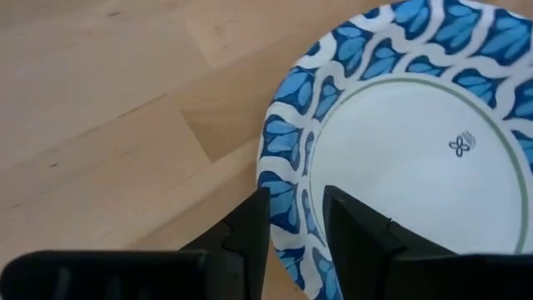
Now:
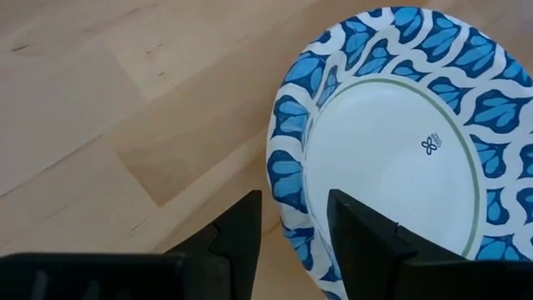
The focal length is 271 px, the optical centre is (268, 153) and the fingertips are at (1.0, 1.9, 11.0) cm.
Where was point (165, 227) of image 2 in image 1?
[215, 181]
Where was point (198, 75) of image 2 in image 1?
[257, 52]
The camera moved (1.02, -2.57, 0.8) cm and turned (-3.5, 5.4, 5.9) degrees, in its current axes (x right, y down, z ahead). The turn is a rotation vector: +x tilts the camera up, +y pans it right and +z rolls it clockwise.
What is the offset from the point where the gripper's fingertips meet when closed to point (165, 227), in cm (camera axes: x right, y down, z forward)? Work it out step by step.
Match in image 1: (215, 181)
Lens distortion: small
Corrected for the turn = (215, 181) rotated by (3.5, -5.4, -5.9) degrees = (191, 172)
Disparity in y = 172 - 227 = -55 px
Pixels from centre = 172 - 153 = 19 px
Depth = (focal length * move down - pixels from centre * move ahead) / disparity = (271 * (-2.57) - 19 * 0.8) / (-55) = (-696.47 - 15.2) / (-55) = -711.67 / (-55) = 12.9 cm
Right of the camera = (x - centre x) * depth / focal length = (165 - 268) * 12.9 / 271 = -4.9 cm
Down from the camera = (y - centre y) * depth / focal length = (227 - 153) * 12.9 / 271 = 3.5 cm
Offset = (right, down, depth) - fingertips = (-4.9, 3.5, 12.9) - (1.0, 1.9, 11.0) = (-5.9, 1.6, 1.9) cm
Between the fingers? no
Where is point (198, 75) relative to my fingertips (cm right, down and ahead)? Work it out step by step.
Match in image 1: (257, 52)
Lens distortion: small
Corrected for the turn = (257, 52) rotated by (3.5, -5.4, -5.9) degrees = (219, 35)
Disparity in y = 35 - 75 = -40 px
Pixels from centre = 35 - 153 = -118 px
Depth = (focal length * move down - pixels from centre * move ahead) / disparity = (271 * (-2.57) - (-118) * 0.8) / (-40) = (-696.47 - (-94.4)) / (-40) = -602.07 / (-40) = 15.1 cm
Right of the camera = (x - centre x) * depth / focal length = (198 - 268) * 15.1 / 271 = -3.9 cm
Down from the camera = (y - centre y) * depth / focal length = (75 - 153) * 15.1 / 271 = -4.3 cm
Offset = (right, down, depth) - fingertips = (-3.9, -4.3, 15.1) - (1.0, 1.9, 11.0) = (-4.9, -6.2, 4.1) cm
Between the fingers? no
